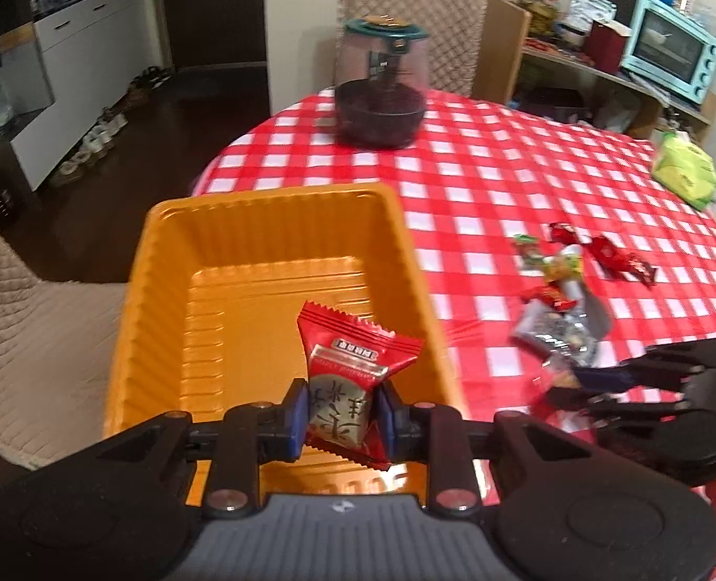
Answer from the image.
From the look of it, pixel (626, 413) is 188 mm from the camera.
Pixel (279, 70) sits 1305 mm from the camera.
The estimated depth of pixel (71, 161) from the camera is 1642 mm.
The ribbed orange plastic tray at (269, 213) appears at a camera distance of 331 mm.
The Euclidean distance from the ribbed orange plastic tray at (269, 213) to pixel (626, 413) measures 314 mm.
Relative to the camera, the red foil snack packet at (348, 381) sits at a depth of 140 mm.
Measured from the camera, pixel (60, 452) is 495 mm away.
The distance from the camera to pixel (345, 466) is 247 mm.
